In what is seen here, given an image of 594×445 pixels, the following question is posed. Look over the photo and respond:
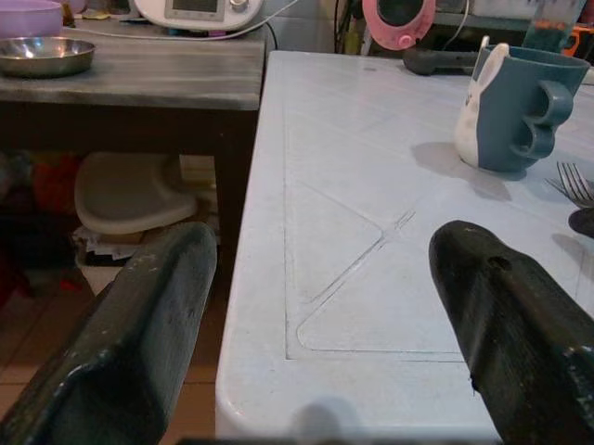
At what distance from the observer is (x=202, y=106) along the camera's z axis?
456 mm

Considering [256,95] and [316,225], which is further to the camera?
[256,95]

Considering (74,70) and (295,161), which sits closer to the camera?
(295,161)

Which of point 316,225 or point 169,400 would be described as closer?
point 169,400

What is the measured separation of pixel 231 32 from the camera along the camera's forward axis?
0.757 m

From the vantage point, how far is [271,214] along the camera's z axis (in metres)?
0.249

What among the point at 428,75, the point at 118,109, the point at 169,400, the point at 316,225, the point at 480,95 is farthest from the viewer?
the point at 428,75

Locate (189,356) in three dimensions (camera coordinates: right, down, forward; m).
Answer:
(-0.025, 0.030, 0.084)

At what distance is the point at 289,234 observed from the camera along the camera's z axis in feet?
0.762

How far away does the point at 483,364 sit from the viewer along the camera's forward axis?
0.078 meters

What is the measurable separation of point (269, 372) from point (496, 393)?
0.099 meters

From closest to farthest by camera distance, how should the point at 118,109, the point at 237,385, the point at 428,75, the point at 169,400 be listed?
the point at 169,400 < the point at 237,385 < the point at 118,109 < the point at 428,75

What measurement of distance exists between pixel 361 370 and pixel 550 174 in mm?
278

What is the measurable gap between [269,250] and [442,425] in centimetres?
12.1

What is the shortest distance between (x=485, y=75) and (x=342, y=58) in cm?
44.9

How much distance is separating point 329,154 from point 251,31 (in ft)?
1.871

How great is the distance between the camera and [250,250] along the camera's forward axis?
0.217 meters

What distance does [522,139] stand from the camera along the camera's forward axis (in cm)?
28.4

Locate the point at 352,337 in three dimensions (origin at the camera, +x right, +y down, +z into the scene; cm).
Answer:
(2.4, 5.2, 17.0)

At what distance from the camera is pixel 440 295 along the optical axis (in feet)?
0.323

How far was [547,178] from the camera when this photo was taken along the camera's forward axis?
1.051ft

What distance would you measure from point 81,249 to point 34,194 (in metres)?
0.252

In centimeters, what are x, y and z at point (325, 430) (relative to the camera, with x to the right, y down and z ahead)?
(1.0, 7.6, 13.6)
